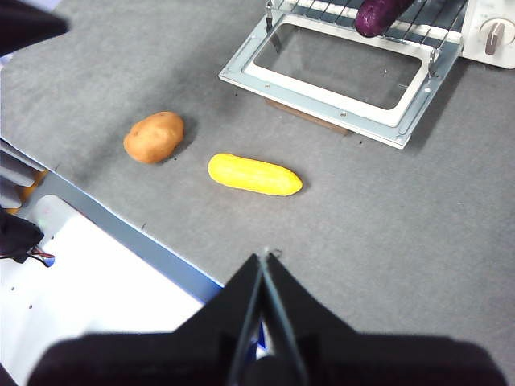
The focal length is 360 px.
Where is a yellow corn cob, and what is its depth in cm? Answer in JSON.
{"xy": [231, 170], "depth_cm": 48.2}
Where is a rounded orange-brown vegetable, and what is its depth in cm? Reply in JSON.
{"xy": [153, 138], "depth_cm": 52.8}
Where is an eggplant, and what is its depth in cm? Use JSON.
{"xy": [376, 15], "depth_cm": 41.6}
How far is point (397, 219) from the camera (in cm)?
43.8
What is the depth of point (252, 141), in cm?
54.0
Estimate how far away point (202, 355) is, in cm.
5.4
